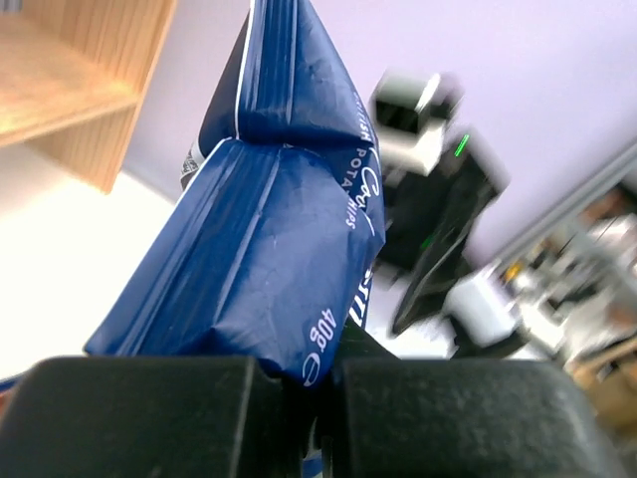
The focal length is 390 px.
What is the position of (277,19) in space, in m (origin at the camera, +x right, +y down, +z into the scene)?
(-0.011, -0.055, 0.095)

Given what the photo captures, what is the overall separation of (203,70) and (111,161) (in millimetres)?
233

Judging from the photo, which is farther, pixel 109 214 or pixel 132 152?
pixel 132 152

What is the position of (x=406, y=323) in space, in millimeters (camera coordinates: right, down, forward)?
(54, 50, 243)

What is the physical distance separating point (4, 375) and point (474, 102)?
0.759 metres

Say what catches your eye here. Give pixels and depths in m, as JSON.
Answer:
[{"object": "bag", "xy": [269, 269], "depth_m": 0.076}]

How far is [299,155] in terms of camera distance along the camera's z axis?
0.316ft

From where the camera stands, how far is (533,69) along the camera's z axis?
605 millimetres

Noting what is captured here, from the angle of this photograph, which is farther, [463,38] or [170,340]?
[463,38]

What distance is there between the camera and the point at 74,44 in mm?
570

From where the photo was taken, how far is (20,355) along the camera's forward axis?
0.459 meters

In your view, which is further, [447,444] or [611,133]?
[611,133]

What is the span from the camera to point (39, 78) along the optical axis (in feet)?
1.593

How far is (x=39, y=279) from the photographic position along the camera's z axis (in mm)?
531

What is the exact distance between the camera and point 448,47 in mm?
614

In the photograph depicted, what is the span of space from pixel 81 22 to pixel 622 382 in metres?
2.825

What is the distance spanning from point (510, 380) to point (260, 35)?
0.093 metres

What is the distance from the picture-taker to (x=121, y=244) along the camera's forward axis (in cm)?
64.8
